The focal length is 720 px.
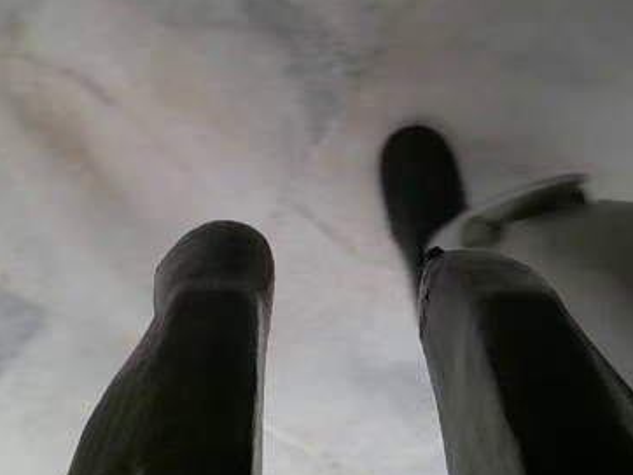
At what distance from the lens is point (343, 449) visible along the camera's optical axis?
681 mm

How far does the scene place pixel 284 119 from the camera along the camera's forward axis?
0.63m

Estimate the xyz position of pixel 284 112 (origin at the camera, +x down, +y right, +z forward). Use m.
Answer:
(-0.112, -0.029, 0.631)

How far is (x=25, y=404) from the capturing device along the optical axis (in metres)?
0.68

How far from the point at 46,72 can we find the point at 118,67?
0.07 meters

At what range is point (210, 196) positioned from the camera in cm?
64.5

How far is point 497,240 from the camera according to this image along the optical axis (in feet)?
0.96

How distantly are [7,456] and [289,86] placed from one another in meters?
0.45

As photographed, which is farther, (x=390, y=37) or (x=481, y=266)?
(x=390, y=37)

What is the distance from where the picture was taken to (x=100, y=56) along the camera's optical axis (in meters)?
0.63

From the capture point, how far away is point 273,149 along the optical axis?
637mm

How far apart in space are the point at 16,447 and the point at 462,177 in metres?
0.50

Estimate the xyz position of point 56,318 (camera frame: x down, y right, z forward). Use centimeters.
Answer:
(7.6, -24.5, 66.8)

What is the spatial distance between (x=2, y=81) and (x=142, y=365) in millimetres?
643

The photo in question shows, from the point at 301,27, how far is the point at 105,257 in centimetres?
27.7

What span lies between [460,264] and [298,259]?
563mm

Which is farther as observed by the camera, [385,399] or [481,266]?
[385,399]

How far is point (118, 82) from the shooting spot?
0.63 meters

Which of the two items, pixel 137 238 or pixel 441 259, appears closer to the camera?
pixel 441 259

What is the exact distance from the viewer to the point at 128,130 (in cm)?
63.7

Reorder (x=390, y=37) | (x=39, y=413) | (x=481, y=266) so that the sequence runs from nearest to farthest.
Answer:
(x=481, y=266), (x=390, y=37), (x=39, y=413)

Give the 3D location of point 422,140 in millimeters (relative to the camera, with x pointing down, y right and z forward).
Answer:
(-86, 93, 630)

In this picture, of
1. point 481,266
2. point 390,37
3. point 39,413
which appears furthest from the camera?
point 39,413
